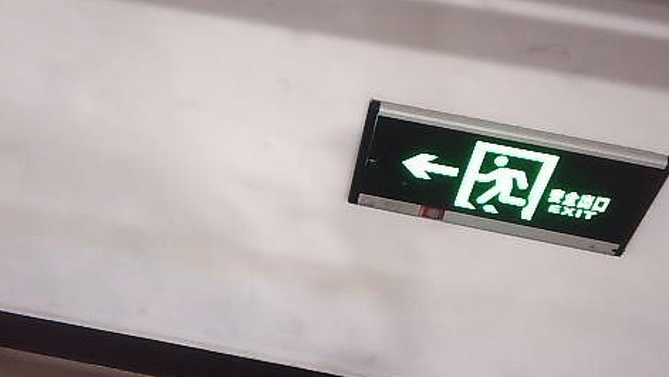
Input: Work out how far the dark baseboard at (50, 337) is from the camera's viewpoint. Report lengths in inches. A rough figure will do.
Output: 46 in.
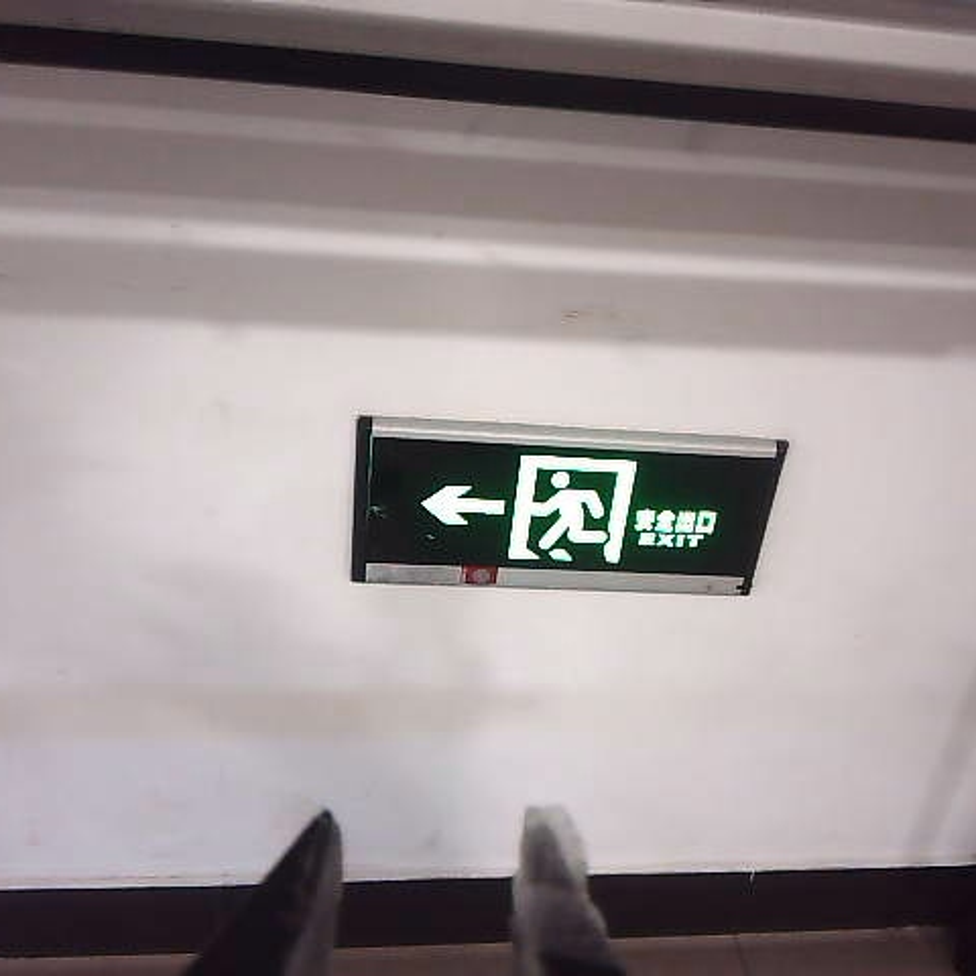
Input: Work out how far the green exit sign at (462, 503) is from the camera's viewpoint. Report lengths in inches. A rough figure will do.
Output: 31 in.
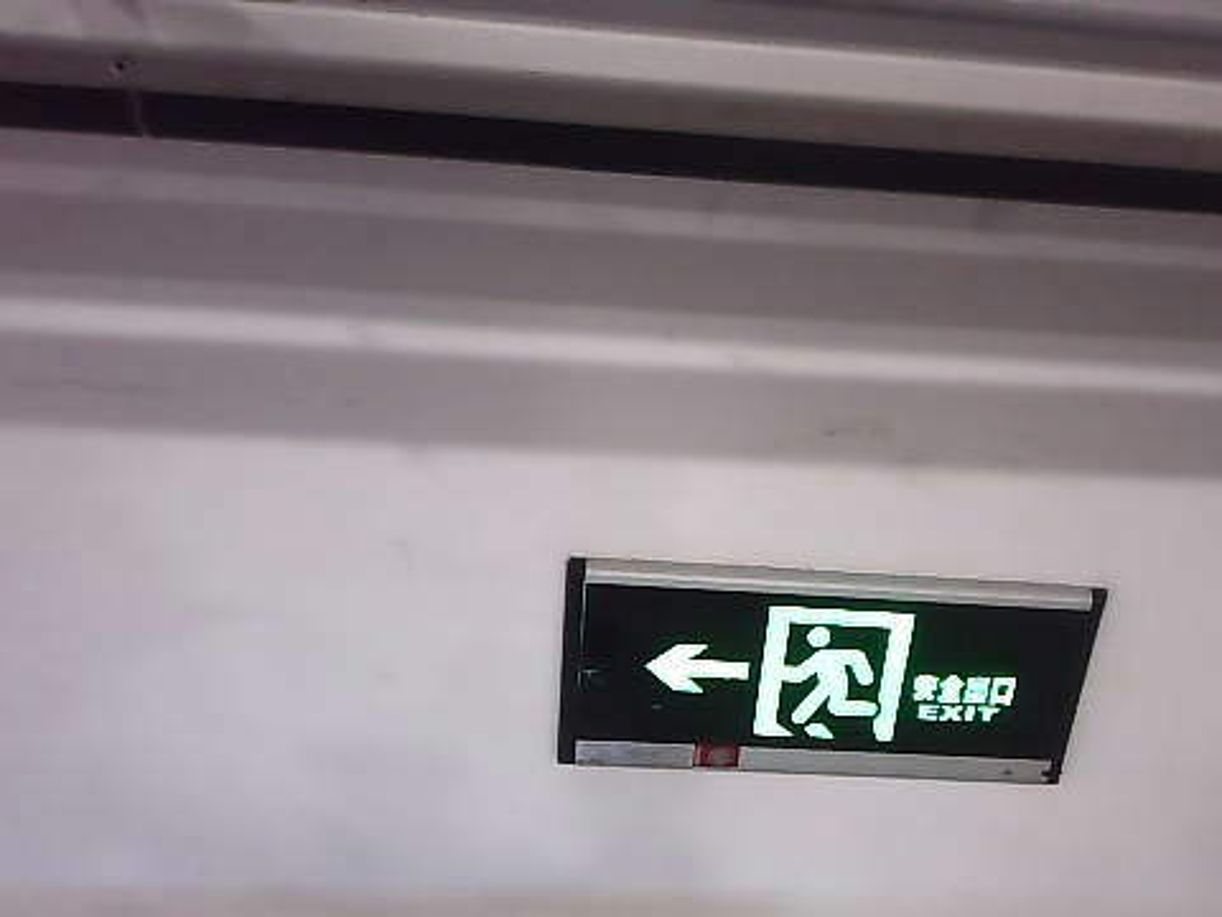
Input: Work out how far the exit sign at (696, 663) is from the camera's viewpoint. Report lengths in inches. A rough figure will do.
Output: 32 in.
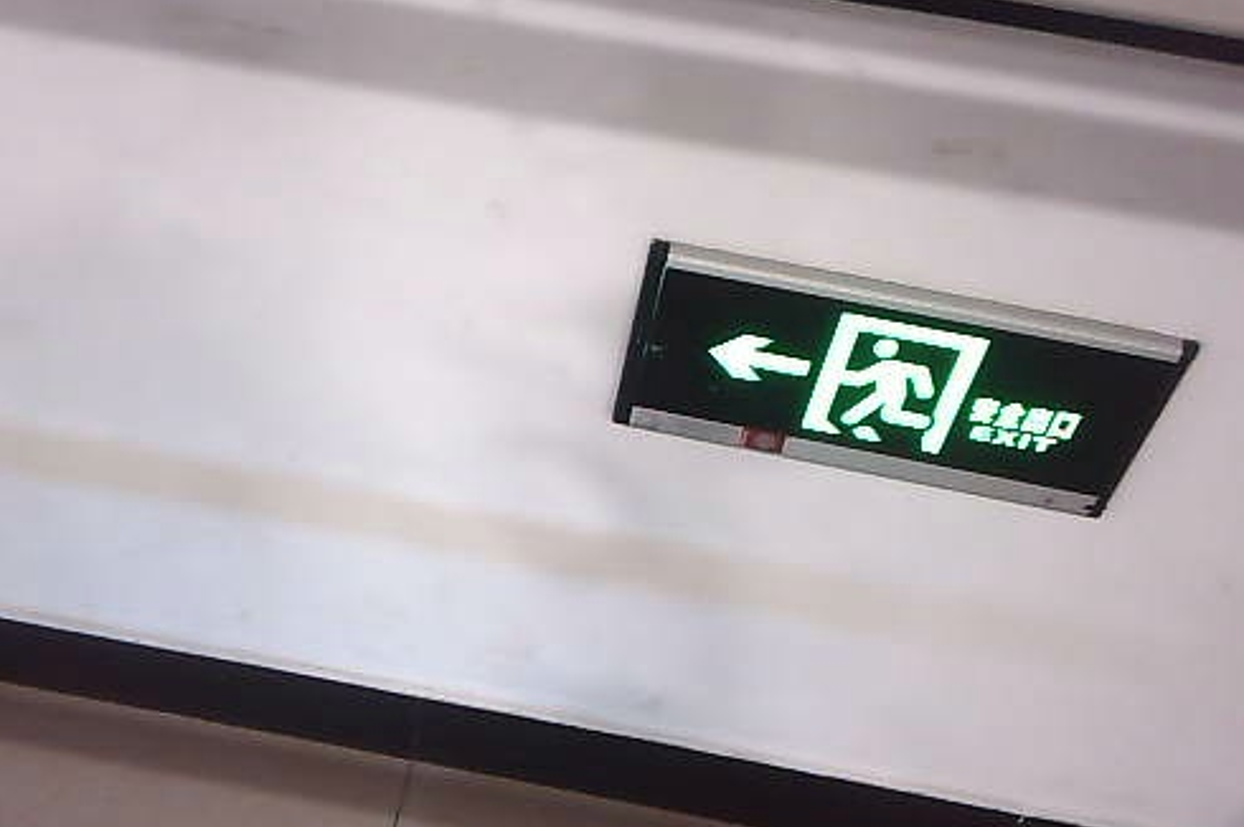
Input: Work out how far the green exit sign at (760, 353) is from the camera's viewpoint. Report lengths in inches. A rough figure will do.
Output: 33 in.
